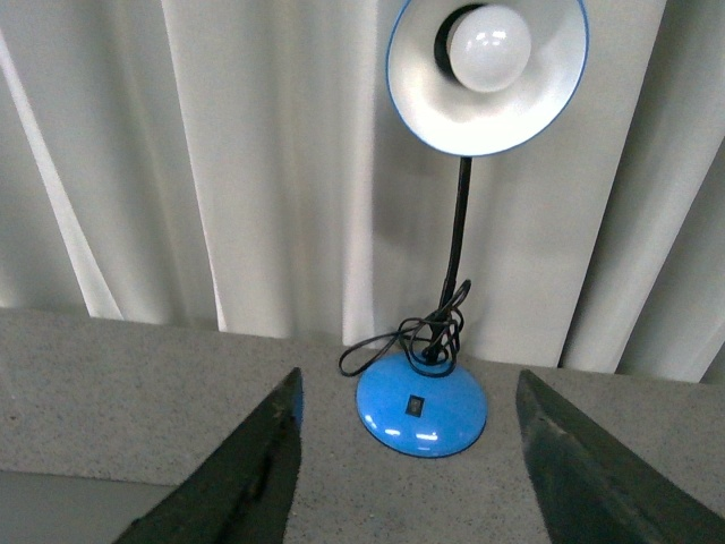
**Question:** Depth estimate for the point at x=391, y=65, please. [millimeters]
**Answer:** 282

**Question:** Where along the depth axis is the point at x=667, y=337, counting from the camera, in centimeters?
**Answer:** 52.9

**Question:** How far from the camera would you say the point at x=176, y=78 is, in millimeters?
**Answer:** 400

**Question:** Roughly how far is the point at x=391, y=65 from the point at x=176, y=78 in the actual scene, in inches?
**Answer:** 8.8

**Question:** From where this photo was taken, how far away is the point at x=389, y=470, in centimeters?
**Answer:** 42.2

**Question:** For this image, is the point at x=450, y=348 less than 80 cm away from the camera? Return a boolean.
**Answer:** True

